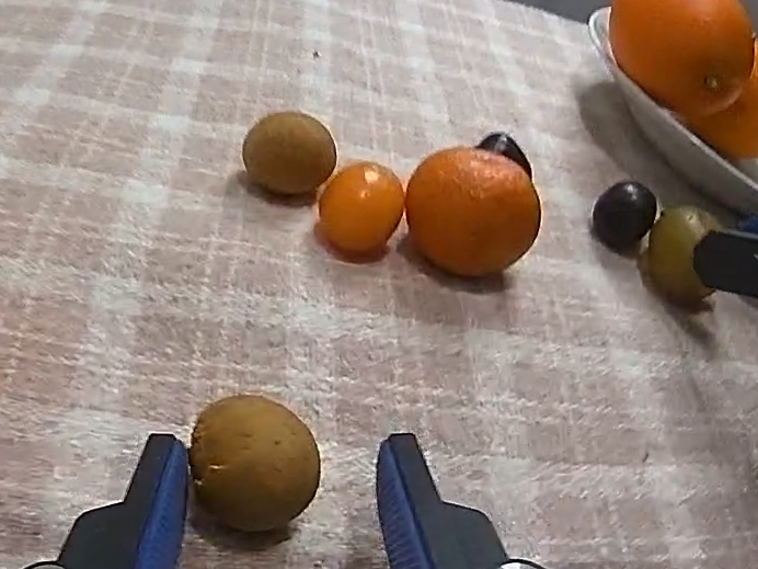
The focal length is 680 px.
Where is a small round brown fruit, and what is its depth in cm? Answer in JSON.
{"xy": [286, 152], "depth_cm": 19.4}
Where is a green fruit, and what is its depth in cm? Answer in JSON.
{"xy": [676, 237], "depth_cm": 19.9}
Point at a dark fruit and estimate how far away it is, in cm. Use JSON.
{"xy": [627, 212], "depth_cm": 21.4}
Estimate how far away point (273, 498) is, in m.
0.118
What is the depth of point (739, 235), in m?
0.172
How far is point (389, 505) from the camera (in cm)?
10.4
